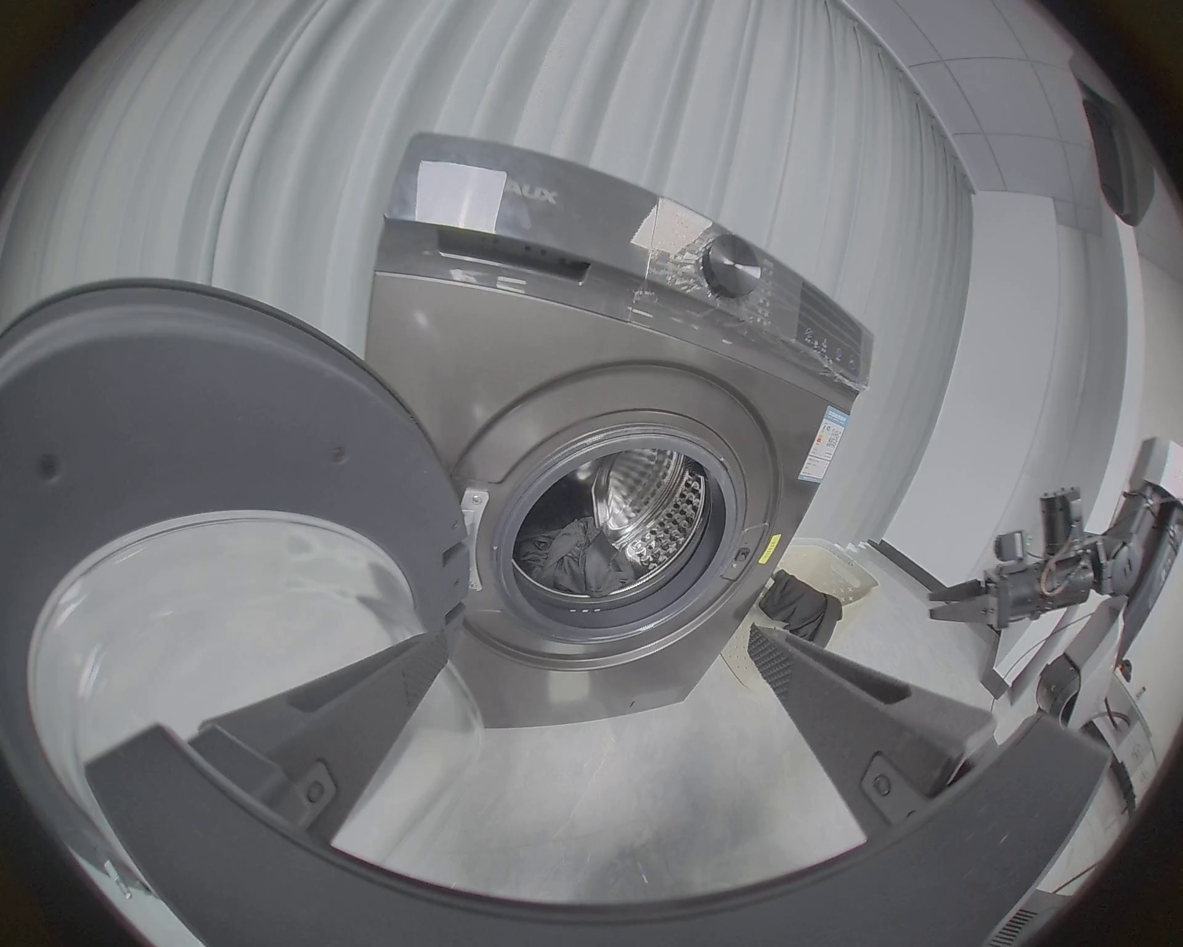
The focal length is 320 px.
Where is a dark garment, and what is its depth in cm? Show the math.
Location: (577, 560)
Endpoints: (565, 526), (583, 594)
Span in pixels = √((583 − 565)² + (594 − 526)²) = 70 px
Actual span ≈ 12.0 cm
Depth = focal length × actual span / span in pixels = 320 × 12.0 / 70 = 54.9 cm
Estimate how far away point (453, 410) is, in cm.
26.3
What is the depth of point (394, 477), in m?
0.17
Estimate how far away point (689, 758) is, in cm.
52.5
